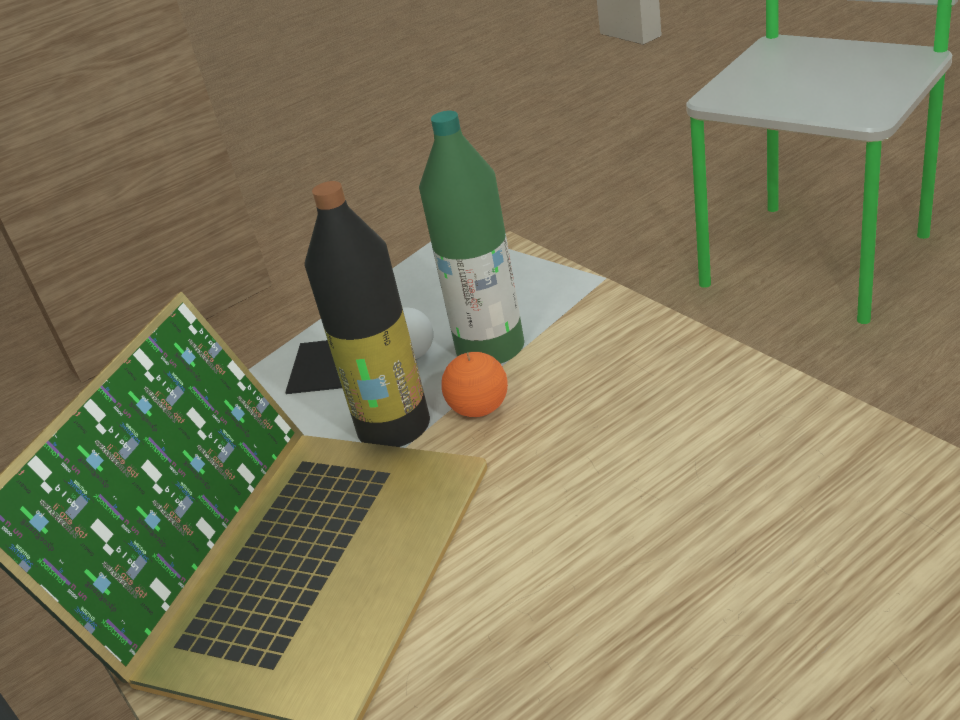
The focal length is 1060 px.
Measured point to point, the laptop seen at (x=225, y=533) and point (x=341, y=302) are 27.3 cm apart.
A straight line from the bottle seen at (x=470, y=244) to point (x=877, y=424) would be 47.9 cm long.
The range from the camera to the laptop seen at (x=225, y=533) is 111.1 cm.
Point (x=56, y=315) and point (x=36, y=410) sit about 24.3 cm from each other.
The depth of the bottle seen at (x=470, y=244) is 119.8 cm.
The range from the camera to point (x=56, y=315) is 251.4 cm.
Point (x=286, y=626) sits 100.0 cm from the camera.
